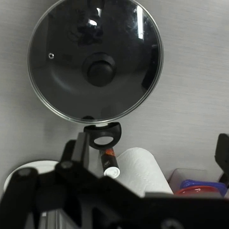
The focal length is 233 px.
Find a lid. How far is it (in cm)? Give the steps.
Location: (72, 89)
Edges: (27, 62), (163, 62)
Apparent span = 163 − 27 = 136 px
Actual span ≈ 24.6 cm
Distance = focal length × actual span ÷ apparent span = 233 × 24.6 ÷ 136 = 42.1 cm
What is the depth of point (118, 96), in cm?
48.0
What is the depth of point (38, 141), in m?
0.63
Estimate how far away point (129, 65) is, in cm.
43.6
